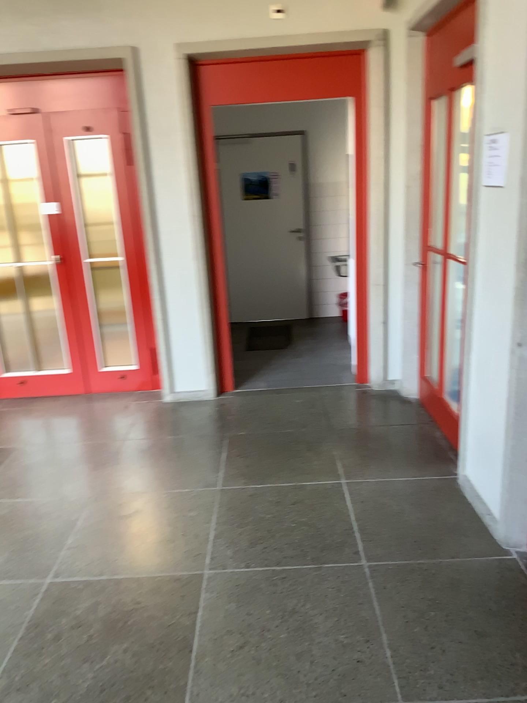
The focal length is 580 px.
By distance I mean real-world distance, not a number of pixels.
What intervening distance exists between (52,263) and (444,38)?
9.96ft

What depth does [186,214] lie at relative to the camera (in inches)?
160

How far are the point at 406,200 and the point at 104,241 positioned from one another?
7.26 feet

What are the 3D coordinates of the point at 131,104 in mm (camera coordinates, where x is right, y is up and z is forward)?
(-869, 1593, 3889)

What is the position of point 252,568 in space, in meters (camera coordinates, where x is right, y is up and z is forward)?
(-0.04, -0.95, 2.47)

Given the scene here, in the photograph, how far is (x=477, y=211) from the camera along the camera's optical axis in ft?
8.27

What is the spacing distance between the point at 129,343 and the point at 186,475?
1638 mm

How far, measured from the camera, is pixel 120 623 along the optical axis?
7.27 feet

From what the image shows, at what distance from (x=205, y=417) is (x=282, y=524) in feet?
4.80

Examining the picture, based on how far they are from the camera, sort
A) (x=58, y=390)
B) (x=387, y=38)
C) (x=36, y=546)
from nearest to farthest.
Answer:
(x=36, y=546) → (x=387, y=38) → (x=58, y=390)

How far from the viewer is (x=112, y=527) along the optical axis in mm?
2840

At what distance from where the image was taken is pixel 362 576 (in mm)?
2379

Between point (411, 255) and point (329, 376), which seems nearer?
point (411, 255)

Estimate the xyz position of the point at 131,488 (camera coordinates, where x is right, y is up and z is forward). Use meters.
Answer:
(-0.71, -0.79, 3.19)

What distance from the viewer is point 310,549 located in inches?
102

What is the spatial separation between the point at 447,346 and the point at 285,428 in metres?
1.19

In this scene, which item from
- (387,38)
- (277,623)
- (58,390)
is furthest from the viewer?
(58,390)

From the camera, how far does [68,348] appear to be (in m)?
4.59

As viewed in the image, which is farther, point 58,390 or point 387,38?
point 58,390

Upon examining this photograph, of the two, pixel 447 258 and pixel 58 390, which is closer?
pixel 447 258

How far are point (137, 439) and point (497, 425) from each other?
2.28 meters

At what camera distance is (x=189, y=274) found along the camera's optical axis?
4191 mm

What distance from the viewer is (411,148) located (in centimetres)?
356
